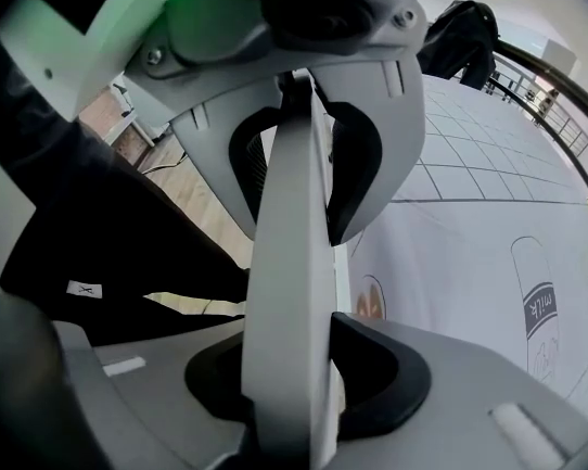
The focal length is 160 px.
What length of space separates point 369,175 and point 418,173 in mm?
122

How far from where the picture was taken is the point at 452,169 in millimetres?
130

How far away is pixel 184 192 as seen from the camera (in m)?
1.290

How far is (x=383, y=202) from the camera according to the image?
0.251 feet

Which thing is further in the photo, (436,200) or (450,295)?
(436,200)

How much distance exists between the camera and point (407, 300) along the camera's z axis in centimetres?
10.0

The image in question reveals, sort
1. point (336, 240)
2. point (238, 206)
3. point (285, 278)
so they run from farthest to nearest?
point (336, 240) → point (238, 206) → point (285, 278)

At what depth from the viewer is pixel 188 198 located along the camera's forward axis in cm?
125.2

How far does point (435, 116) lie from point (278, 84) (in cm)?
30.4

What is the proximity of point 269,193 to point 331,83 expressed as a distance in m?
0.046

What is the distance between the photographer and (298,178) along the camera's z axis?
0.068 metres

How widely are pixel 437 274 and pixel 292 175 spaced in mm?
129

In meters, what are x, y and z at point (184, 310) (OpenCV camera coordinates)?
(-0.692, 0.481, 0.895)

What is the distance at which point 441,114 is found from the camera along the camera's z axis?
176 mm

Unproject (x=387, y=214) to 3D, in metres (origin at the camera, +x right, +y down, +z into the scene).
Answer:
(0.080, -0.017, 0.127)

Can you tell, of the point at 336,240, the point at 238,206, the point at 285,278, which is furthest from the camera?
the point at 336,240

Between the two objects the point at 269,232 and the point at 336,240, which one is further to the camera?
the point at 336,240

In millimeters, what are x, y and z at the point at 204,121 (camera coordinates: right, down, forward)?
(-33, -41, 49)

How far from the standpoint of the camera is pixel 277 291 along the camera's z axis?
1.92 inches

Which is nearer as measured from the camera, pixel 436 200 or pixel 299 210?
pixel 299 210

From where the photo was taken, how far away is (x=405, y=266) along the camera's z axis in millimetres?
109

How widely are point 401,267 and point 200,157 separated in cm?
14.5

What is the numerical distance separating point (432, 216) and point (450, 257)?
3.9 centimetres
